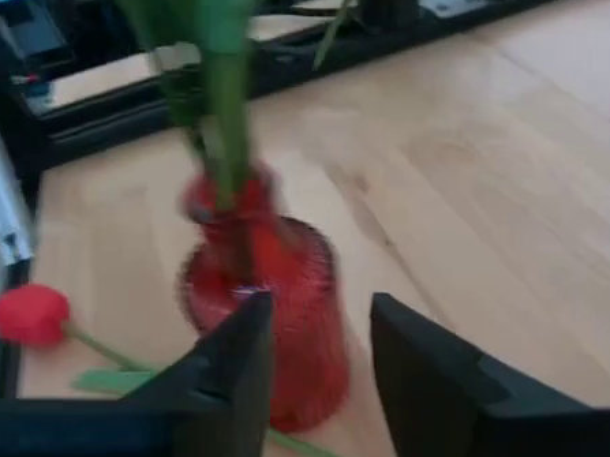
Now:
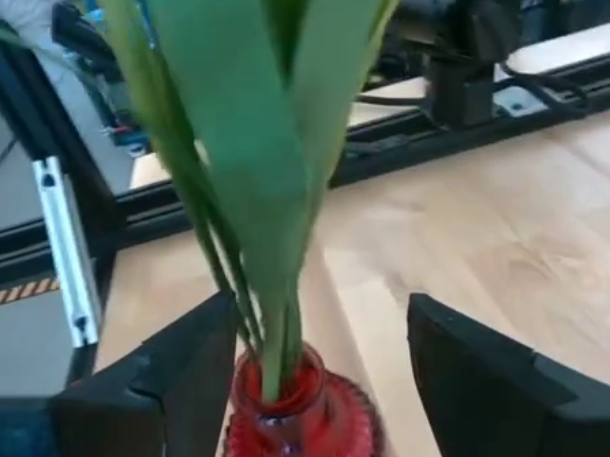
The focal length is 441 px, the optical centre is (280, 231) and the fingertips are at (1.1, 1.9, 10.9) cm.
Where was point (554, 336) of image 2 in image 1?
[479, 202]
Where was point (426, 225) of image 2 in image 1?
[362, 122]
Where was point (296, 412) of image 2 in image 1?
[252, 216]
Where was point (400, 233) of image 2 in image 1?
[338, 131]
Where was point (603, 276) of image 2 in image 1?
[521, 150]
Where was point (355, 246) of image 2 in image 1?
[295, 145]
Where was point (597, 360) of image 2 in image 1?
[516, 217]
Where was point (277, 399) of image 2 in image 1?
[230, 207]
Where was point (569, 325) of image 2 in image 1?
[492, 191]
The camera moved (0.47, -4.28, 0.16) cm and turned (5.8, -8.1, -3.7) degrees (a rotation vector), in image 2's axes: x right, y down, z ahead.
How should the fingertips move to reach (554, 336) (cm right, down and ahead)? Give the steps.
In image 1: (479, 202)
Lens distortion: small
With the camera's turn undone = (479, 202) rotated by (-5.8, 8.1, 3.7) degrees = (560, 262)
Parallax in y = 262 − 336 = -74 px
Pixels from centre = 262 − 231 = 31 px
Depth = (focal length × move down − pixels from centre × move ahead) ÷ parallax = (441 × (-4.28) − 31 × 0.16) ÷ (-74) = (-1887.48 − 4.96) ÷ (-74) = -1892.44 ÷ (-74) = 25.6 cm
Right of the camera ≈ 16.1 cm
Down from the camera ≈ 6.1 cm
Offset = (right, down, depth) − fingertips = (16.1, 6.1, 25.6) − (1.1, 1.9, 10.9) = (15.0, 4.2, 14.7) cm
If I closed now, would that point be between the fingertips? no
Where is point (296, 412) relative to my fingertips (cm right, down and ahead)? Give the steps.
In image 1: (252, 216)
Lens distortion: small
With the camera's turn undone = (252, 216) rotated by (-5.8, 8.1, 3.7) degrees = (314, 261)
Parallax in y = 261 − 412 = -151 px
Pixels from centre = 261 − 231 = 30 px
Depth = (focal length × move down − pixels from centre × move ahead) ÷ parallax = (441 × (-4.28) − 30 × 0.16) ÷ (-151) = (-1887.48 − 4.8) ÷ (-151) = -1892.28 ÷ (-151) = 12.5 cm
Right of the camera = (x − centre x) × depth ÷ focal length = (296 − 280) × 12.5 ÷ 441 = 0.5 cm
Down from the camera = (y − centre y) × depth ÷ focal length = (412 − 231) × 12.5 ÷ 441 = 5.1 cm
Offset = (right, down, depth) − fingertips = (0.5, 5.1, 12.5) − (1.1, 1.9, 10.9) = (-0.6, 3.2, 1.6) cm
If I closed now, would that point be between the fingertips? no
